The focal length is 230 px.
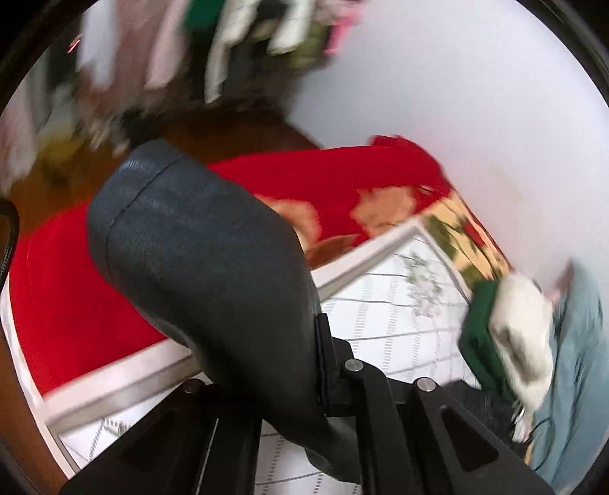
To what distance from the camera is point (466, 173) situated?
92.4 cm

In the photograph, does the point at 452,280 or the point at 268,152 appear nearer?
the point at 452,280

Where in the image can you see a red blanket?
(267, 179)

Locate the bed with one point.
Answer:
(400,305)

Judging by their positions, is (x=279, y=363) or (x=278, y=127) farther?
(x=278, y=127)

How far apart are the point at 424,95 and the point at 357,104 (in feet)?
1.351

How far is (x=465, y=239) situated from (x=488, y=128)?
608 millimetres

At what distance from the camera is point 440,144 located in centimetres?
95.3

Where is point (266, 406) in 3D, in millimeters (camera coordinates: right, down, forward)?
(-14, 51, 68)

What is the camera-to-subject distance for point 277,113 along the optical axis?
60.76 inches

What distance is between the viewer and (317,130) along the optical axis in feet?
4.612

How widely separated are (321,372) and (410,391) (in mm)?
33

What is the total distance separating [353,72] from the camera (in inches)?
41.13

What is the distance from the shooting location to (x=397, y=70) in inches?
34.94

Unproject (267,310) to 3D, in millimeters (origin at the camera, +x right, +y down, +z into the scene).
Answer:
(-11, 15, 66)

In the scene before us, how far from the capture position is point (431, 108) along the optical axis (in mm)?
894

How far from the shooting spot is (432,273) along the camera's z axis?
1.680 ft

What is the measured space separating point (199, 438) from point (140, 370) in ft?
0.618

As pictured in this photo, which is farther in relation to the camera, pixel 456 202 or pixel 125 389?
pixel 456 202
